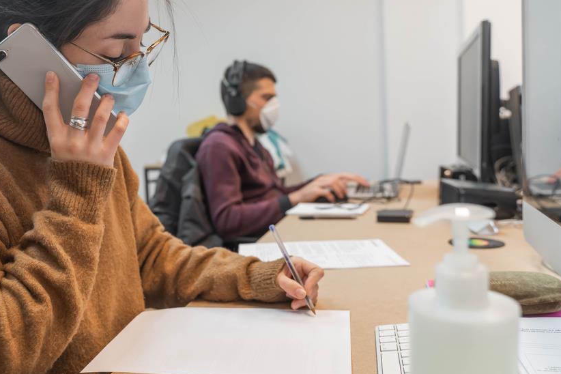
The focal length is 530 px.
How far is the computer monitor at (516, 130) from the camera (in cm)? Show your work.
Edges: (515, 86), (520, 186)
Actual size ≈ 34.1 cm
Apparent size = √((520 - 515)² + (186 - 86)²) = 100 px
Depth = focal length · actual size / apparent size = 530 · 34.1 / 100 = 180.7 cm
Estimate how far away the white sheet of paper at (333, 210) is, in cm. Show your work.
Edges: (287, 211), (367, 210)
Actual size ≈ 27.7 cm
Apparent size = √((367 - 287)² + (211 - 210)²) = 80 px
Depth = focal length · actual size / apparent size = 530 · 27.7 / 80 = 183.5 cm
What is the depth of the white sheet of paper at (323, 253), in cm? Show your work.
Edges: (245, 255), (395, 251)
Actual size ≈ 34.0 cm
Apparent size = √((395 - 245)² + (255 - 251)²) = 150 px
Depth = focal length · actual size / apparent size = 530 · 34.0 / 150 = 120.1 cm
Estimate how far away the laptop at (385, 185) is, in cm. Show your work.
Edges: (411, 126), (347, 196)
Actual size ≈ 42.7 cm
Apparent size = √((411 - 347)² + (196 - 126)²) = 95 px
Depth = focal length · actual size / apparent size = 530 · 42.7 / 95 = 238.2 cm
